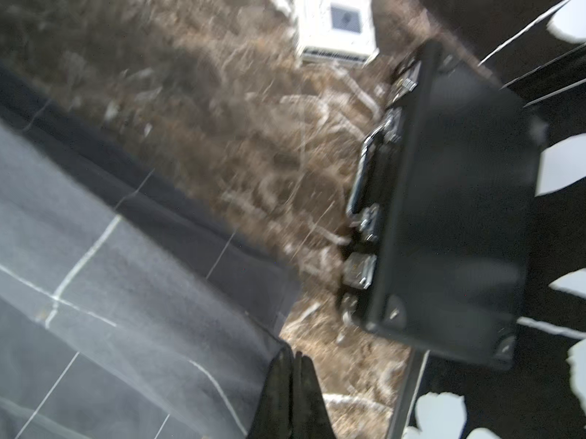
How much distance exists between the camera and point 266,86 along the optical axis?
0.26 meters

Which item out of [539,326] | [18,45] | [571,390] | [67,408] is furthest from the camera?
[539,326]

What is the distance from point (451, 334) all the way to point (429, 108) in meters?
0.21

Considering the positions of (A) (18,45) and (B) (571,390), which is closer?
(A) (18,45)

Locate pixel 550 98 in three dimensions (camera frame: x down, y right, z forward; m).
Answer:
(-0.161, 0.366, 0.360)

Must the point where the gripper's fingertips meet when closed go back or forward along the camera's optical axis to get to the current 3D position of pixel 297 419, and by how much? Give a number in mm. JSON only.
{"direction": "back", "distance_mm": 32}

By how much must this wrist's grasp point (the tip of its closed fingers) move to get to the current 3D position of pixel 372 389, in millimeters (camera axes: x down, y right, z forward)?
(129, 92, 186)

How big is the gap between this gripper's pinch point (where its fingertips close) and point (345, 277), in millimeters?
170

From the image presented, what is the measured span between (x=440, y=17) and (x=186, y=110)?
1.236 feet

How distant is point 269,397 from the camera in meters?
0.07

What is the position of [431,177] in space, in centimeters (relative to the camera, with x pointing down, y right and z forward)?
(-3.9, 13.9, 25.1)

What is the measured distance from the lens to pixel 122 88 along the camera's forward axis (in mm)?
220

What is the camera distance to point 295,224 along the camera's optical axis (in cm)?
26.2

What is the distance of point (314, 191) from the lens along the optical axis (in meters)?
0.27

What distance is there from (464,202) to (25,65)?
0.42 meters

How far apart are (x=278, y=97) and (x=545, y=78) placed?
400 mm

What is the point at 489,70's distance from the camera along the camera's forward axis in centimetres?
39.3

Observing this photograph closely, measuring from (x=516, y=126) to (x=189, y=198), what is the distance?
14.94 inches

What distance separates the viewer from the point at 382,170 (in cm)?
26.3

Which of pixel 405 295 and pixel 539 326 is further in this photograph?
pixel 539 326

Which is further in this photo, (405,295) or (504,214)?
(504,214)

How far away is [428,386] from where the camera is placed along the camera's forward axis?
0.35m

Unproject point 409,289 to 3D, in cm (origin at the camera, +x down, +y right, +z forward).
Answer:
(6.1, 10.8, 23.0)

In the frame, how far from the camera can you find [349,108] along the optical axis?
296 mm

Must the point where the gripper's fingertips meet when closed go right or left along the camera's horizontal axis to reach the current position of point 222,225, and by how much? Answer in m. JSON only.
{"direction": "left", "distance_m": 0.067}

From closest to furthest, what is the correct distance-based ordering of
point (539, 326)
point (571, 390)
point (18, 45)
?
point (18, 45) < point (571, 390) < point (539, 326)
